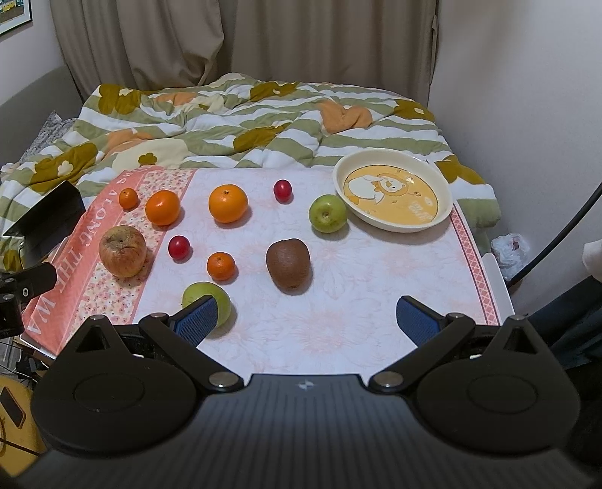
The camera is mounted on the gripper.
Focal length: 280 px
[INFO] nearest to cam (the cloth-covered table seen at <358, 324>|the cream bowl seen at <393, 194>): the cloth-covered table
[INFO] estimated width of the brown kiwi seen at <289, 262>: 0.052 metres
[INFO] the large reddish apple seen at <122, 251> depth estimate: 0.304 metres
